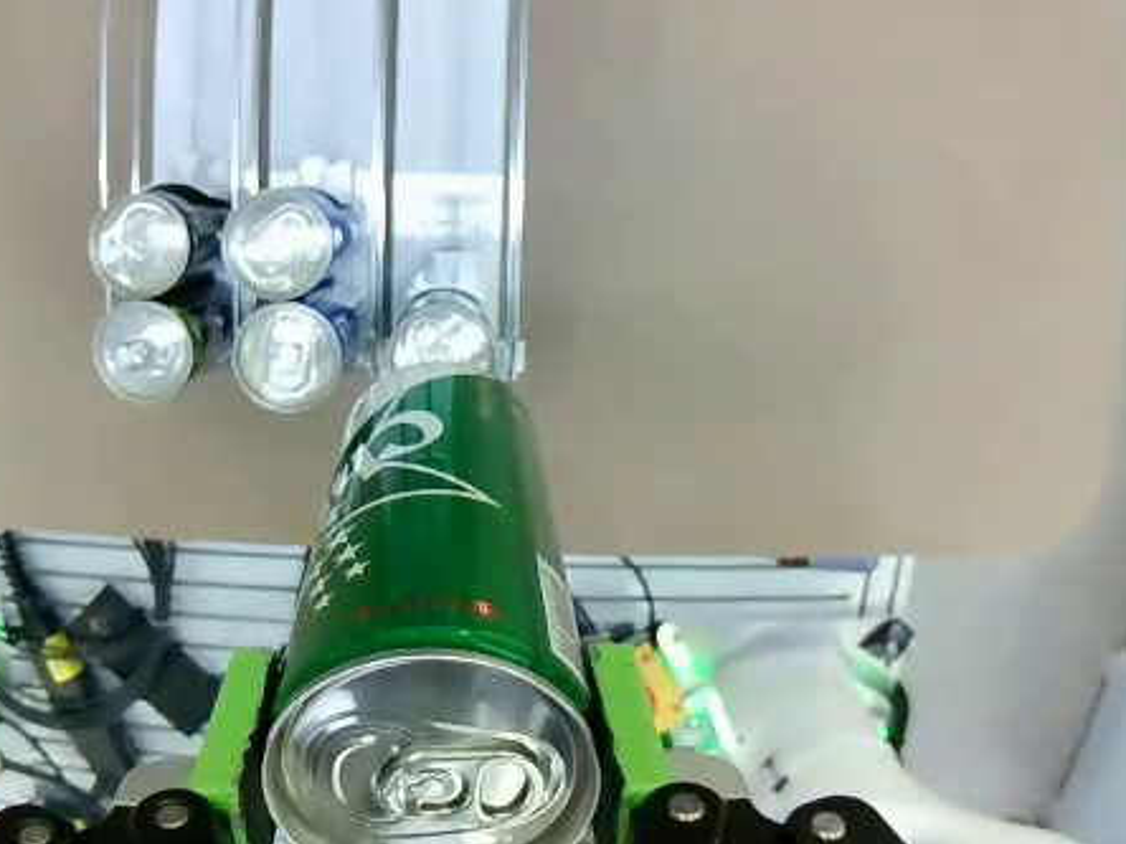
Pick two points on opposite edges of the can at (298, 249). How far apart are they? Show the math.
True size ≈ 5.1 cm
Endpoints: (249, 200), (326, 277)
Apparent size = √((326 - 249)² + (277 - 200)²) = 109 px
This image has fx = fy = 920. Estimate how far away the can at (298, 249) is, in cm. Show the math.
Distance from the camera = focal length · true size / apparent size = 920 · 5.1 / 109 = 43.0 cm
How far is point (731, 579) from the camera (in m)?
0.762
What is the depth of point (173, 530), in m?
0.595
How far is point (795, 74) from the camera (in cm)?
52.9
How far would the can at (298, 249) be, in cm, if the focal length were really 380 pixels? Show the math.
Distance from the camera = focal length · true size / apparent size = 380 · 5.1 / 109 = 17.8 cm
